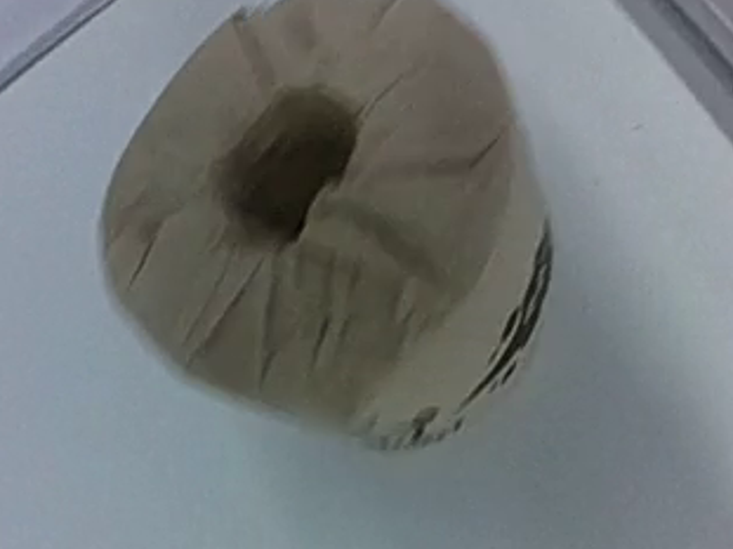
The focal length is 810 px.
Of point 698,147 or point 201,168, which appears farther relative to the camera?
point 698,147

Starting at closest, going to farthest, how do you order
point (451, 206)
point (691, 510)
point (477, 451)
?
point (451, 206) < point (691, 510) < point (477, 451)

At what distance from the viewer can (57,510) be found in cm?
31.3

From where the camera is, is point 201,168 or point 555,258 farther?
point 555,258

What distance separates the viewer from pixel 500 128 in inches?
7.05

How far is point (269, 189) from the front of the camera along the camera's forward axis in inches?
7.61

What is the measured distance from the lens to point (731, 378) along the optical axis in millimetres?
249

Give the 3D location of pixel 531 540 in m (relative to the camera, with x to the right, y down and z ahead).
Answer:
(0.054, 0.087, 0.253)

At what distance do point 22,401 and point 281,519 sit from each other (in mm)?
137

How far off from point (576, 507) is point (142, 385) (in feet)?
0.574

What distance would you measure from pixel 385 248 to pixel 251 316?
0.107ft

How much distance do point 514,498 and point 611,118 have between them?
14.3 cm

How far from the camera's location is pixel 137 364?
1.049 ft

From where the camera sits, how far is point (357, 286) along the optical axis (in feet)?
0.555

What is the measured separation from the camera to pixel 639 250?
0.271 m

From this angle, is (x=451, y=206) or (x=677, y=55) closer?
(x=451, y=206)

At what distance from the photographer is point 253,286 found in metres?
0.176

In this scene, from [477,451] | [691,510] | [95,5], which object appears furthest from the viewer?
[95,5]

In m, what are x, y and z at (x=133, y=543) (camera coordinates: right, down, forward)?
(-0.093, 0.104, 0.297)

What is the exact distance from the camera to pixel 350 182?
176 mm

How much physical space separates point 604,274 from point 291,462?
5.13 inches

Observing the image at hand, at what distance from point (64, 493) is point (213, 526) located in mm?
73

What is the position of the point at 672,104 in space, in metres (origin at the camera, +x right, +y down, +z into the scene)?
(0.113, -0.065, 0.284)
